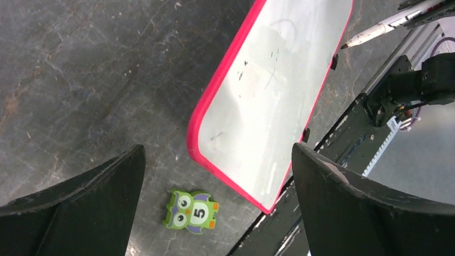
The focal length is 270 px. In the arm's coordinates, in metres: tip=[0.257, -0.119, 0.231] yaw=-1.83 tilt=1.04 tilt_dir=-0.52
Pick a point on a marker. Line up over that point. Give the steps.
Marker: at (400, 19)
Spot straight below the gripper: (203, 149)
Error right in the picture ≈ 0.145 m
Error up in the picture ≈ 0.097 m
Picture right, in the arm's axes = (cos(yaw), sin(yaw)) = (cos(-1.83), sin(-1.83)) = (-0.256, -0.967)
Picture up, in the arm's axes = (-sin(yaw), cos(yaw)) = (0.967, -0.256)
Move = error right · picture right + error up · picture up = 0.145 · (-0.256, -0.967) + 0.097 · (0.967, -0.256) = (0.057, -0.165) m
New position = tip + move = (0.257, -0.119) + (0.057, -0.165) = (0.314, -0.284) m
Distance to move = √(0.057² + (-0.165)²) = 0.175 m
Already lined up (within 0.02 m)? 0.175 ≥ 0.02, so no
